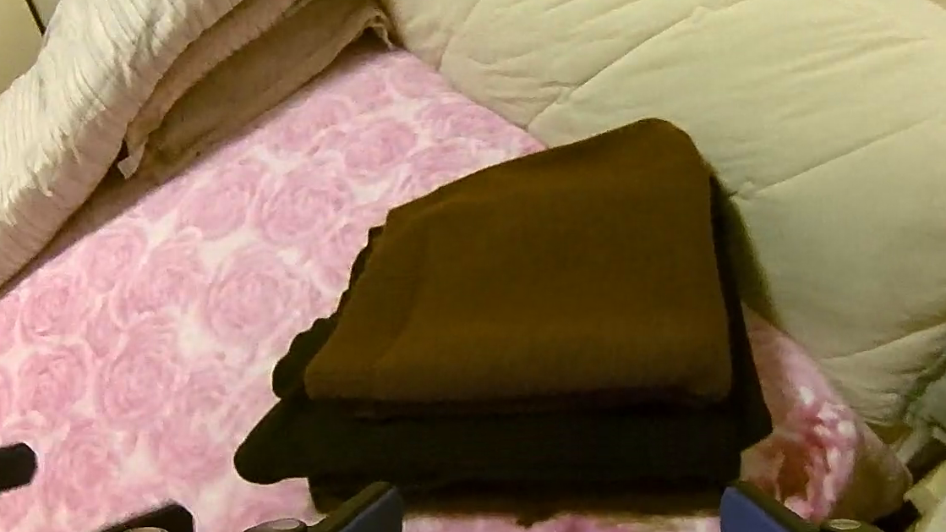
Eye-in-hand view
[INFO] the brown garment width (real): 23 cm
